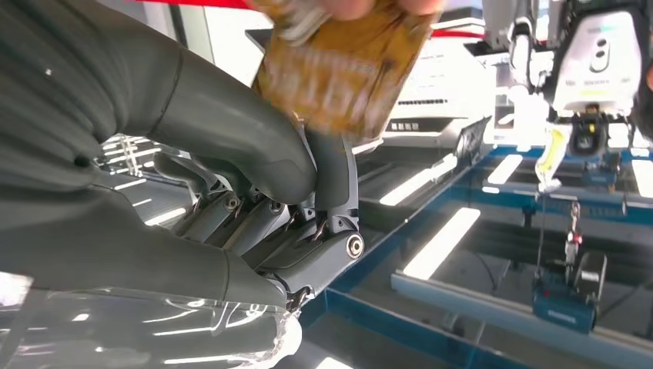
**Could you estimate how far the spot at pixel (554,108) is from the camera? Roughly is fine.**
1.6 metres

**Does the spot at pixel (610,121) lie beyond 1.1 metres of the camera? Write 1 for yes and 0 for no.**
1

